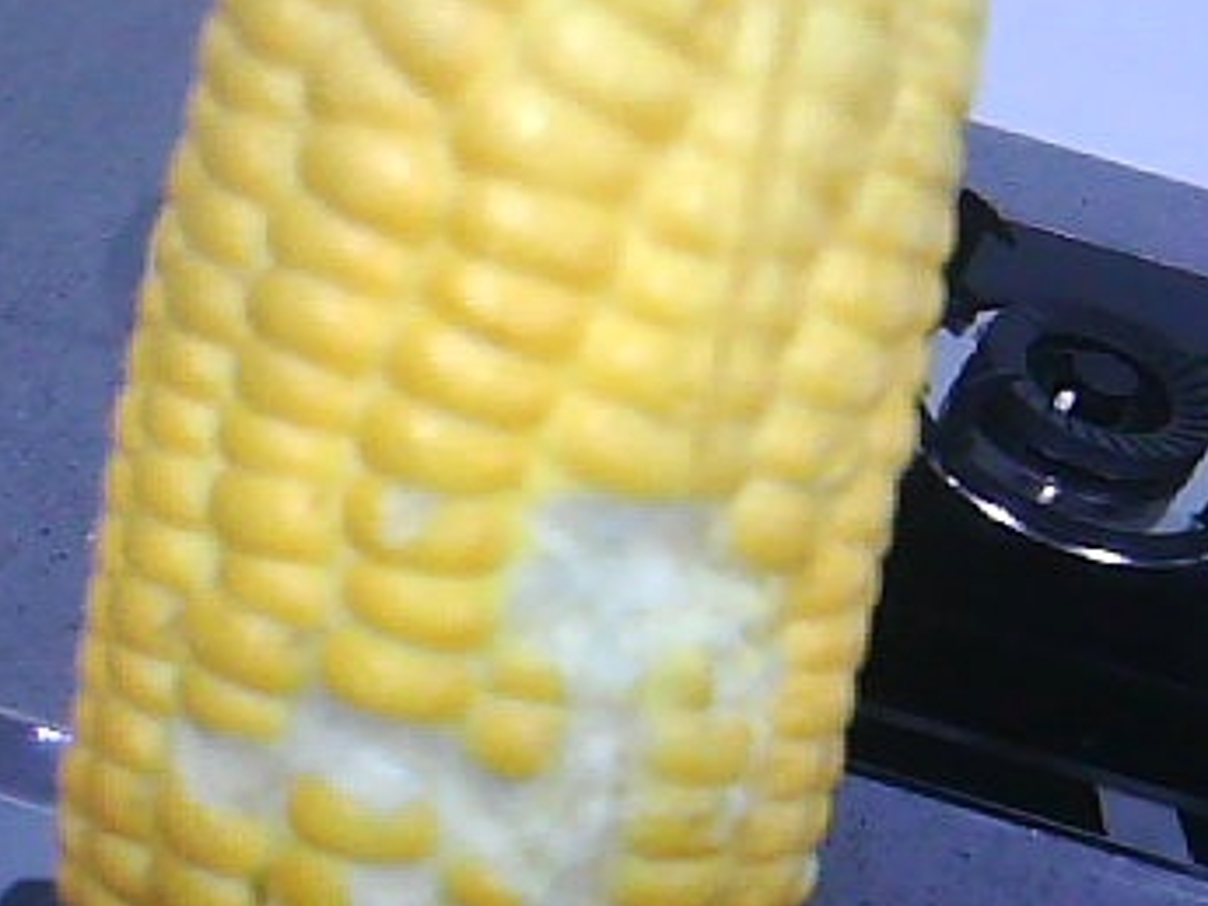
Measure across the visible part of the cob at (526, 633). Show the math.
Real span ≈ 4.4 cm
Edge pixels: (98, 556), (853, 693)
Span in the image = √((853 - 98)² + (693 - 556)²) = 767 px
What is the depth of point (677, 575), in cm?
8.9
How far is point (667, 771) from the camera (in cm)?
9.2
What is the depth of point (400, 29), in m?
0.082
